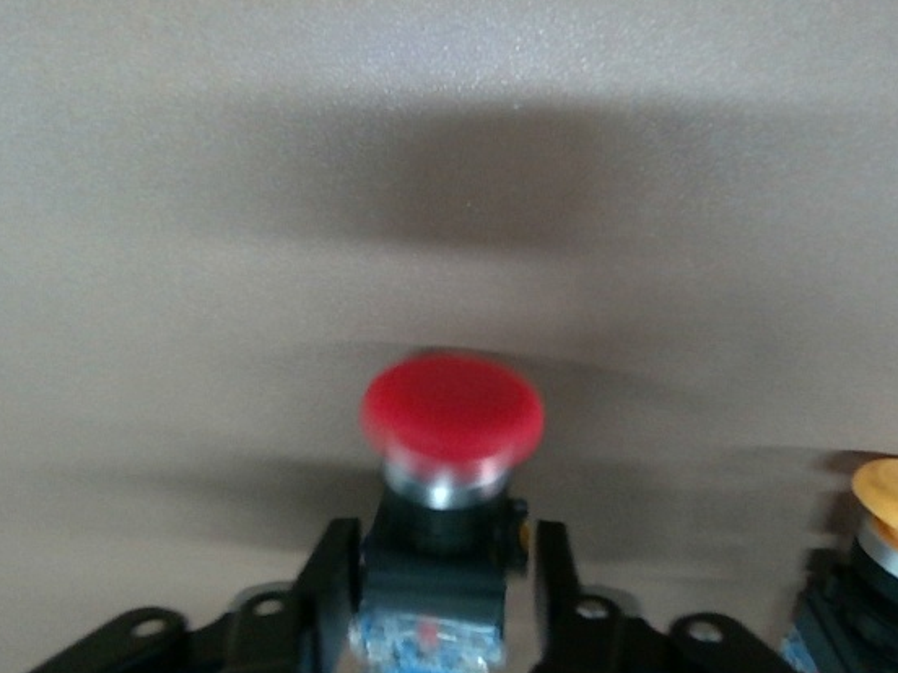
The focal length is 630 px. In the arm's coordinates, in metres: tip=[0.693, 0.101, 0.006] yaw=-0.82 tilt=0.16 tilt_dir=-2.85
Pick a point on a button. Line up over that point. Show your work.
Button: pixel (449, 498)
Where the gripper would land: (450, 558)
Gap right in the image ~ 0.004 m
Gap up in the image ~ 0.031 m
Image right, in the arm's axes = (cos(yaw), sin(yaw)) = (cos(-0.82), sin(-0.82)) = (0.682, -0.731)
Image up, in the arm's axes = (-sin(yaw), cos(yaw)) = (0.731, 0.682)
Move = gap right * image right + gap up * image up = 0.004 * (0.682, -0.731) + 0.031 * (0.731, 0.682) = (0.025, 0.018) m
Goal = tip + move = (0.693, 0.101) + (0.025, 0.018) = (0.718, 0.119) m
Length of the move = sqrt(0.025**2 + 0.018**2) = 0.031 m
Lined up before the move (within 0.02 m)? 0.031 >= 0.02, so no
